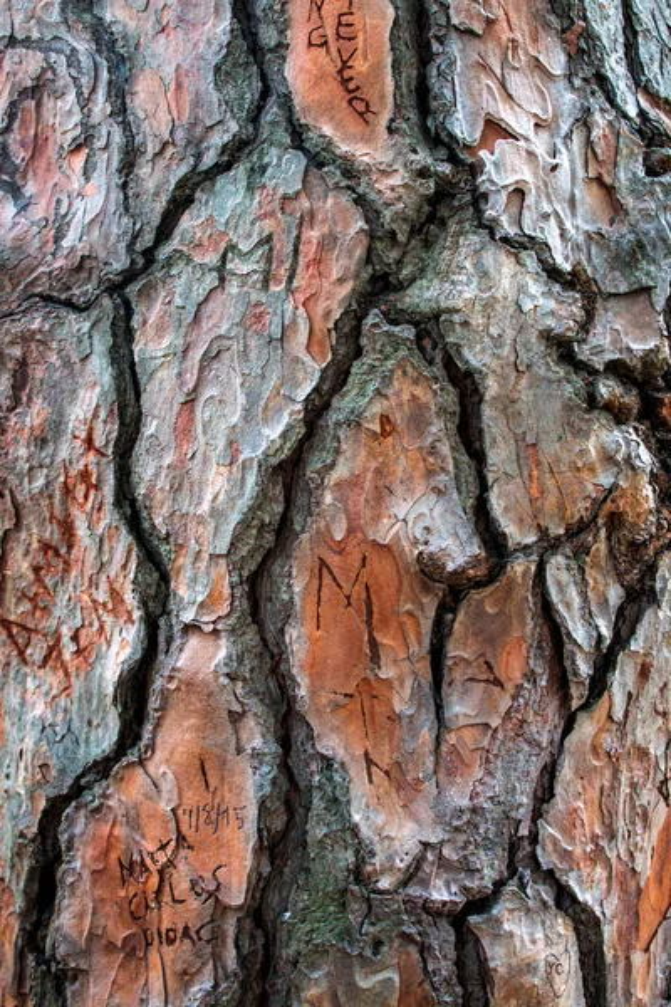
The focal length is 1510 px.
the peeling bark fragment at (378, 593) aperture needed - 0.081 metres
the peeling bark fragment at (378, 593) length - 0.260 metres
